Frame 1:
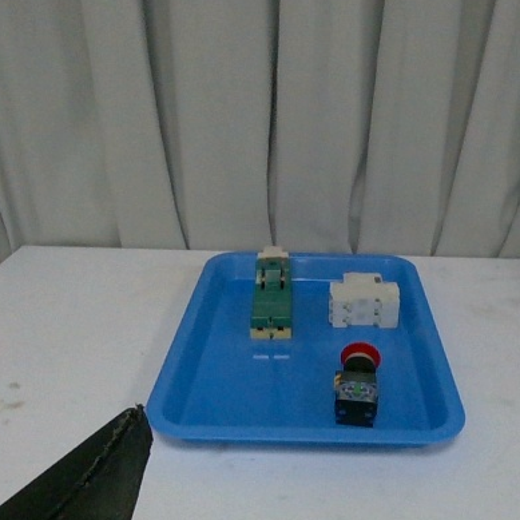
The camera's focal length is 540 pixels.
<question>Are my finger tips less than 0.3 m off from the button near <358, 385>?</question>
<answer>Nope</answer>
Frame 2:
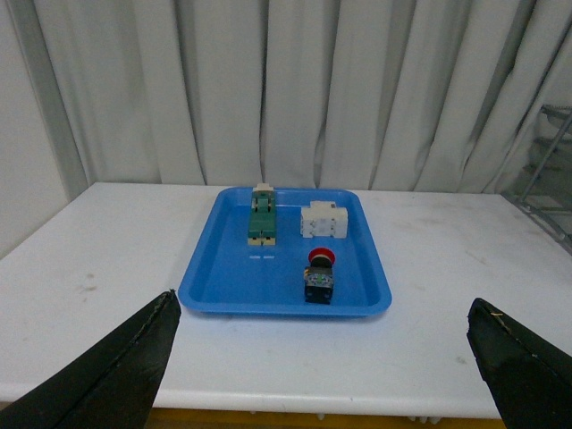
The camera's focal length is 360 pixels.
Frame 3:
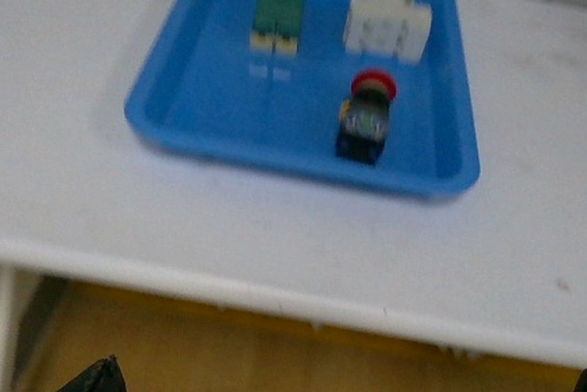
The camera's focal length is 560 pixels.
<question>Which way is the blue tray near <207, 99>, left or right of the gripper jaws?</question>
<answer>Going by the photo, left.</answer>
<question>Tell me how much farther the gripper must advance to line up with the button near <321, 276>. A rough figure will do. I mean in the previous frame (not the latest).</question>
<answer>Around 0.28 m forward.</answer>
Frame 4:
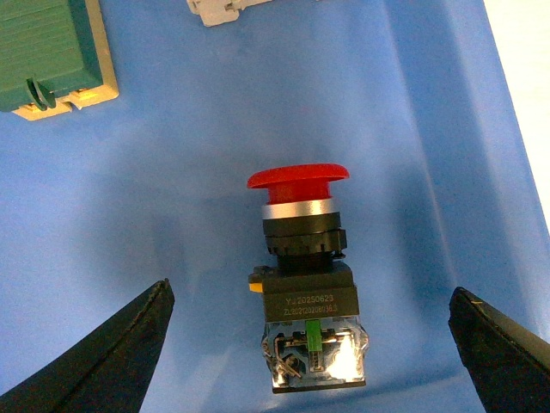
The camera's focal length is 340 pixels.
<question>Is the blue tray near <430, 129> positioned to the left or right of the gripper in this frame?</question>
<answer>I'd say right.</answer>
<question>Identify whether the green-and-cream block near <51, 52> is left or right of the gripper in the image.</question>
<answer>Easy: left.</answer>
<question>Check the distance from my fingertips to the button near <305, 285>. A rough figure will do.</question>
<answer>It measures 0.01 m.</answer>
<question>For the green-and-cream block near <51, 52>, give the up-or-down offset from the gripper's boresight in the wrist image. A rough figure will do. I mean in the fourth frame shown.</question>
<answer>Nudge it 0.06 m up.</answer>
